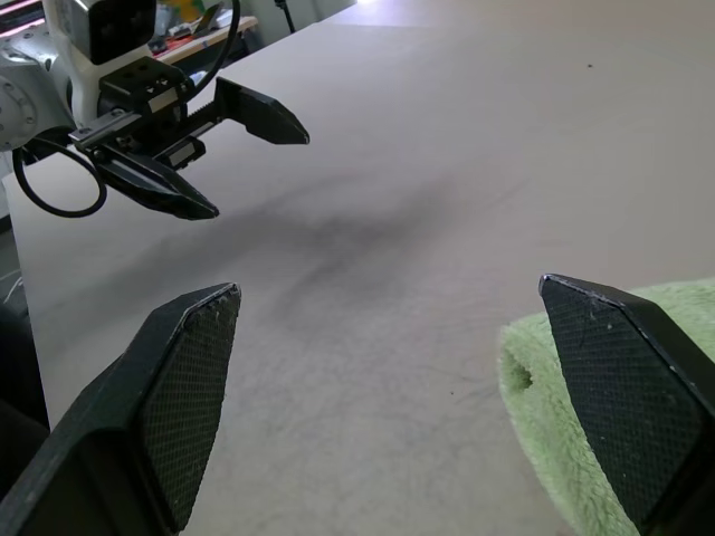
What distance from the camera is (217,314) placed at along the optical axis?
8.6 centimetres

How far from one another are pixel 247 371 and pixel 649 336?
0.693 ft

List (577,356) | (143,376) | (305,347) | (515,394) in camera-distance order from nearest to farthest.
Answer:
1. (143,376)
2. (577,356)
3. (515,394)
4. (305,347)

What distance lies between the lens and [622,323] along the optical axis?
0.072 m

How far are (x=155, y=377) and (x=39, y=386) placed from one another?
0.303 meters

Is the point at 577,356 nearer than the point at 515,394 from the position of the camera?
Yes

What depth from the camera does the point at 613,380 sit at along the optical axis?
0.245 ft

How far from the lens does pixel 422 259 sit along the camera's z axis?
0.268m

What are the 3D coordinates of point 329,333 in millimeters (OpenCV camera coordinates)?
(-12, 37, 247)

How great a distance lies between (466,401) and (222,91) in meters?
0.234

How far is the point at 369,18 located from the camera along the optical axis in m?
0.758

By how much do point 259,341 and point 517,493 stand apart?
0.511 ft

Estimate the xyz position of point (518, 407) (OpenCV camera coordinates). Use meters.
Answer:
(0.065, 0.054, 0.171)

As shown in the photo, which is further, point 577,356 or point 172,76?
point 172,76

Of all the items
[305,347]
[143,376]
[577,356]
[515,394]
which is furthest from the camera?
[305,347]

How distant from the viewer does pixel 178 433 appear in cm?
6.8

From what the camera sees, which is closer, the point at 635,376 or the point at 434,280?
the point at 635,376

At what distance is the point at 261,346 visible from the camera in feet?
0.836

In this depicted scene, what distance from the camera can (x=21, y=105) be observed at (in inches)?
11.04

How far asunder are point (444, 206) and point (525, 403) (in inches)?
6.43

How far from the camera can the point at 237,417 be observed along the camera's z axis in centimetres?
22.5

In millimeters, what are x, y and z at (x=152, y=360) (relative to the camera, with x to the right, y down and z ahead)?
(-29, 14, 65)

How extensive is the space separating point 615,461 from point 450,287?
171mm
